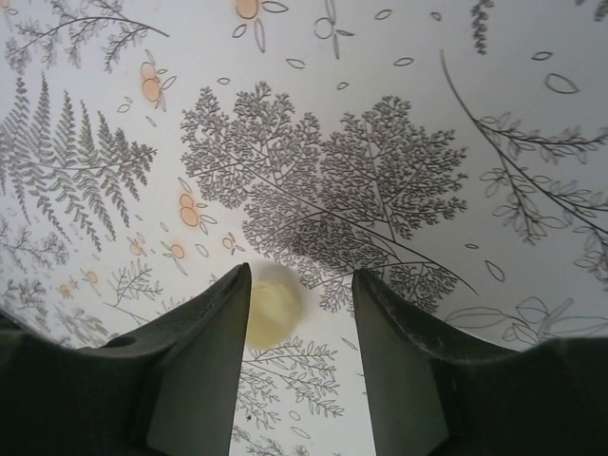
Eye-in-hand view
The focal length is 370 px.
1. between the spot at pixel 76,37 and the spot at pixel 294,66 which is further from camera
The spot at pixel 76,37
2. Find the distance between the spot at pixel 194,123 and the camera. I need it in cm. Round it.
About 16cm
3. Tell me the distance from the camera to the spot at pixel 31,220. I need it in cm. Round it.
About 25cm
4. depth of the spot at pixel 161,47
I need it in cm. Round it.
About 16cm
5. By how much does the camera's distance to the spot at pixel 327,385 exceed its distance to the spot at pixel 113,349? I need it in cm. Round it.
About 11cm
6. If I drew a straight line from the spot at pixel 161,47 to the spot at pixel 76,37, how long would it be? I need it in cm. Round it.
About 6cm
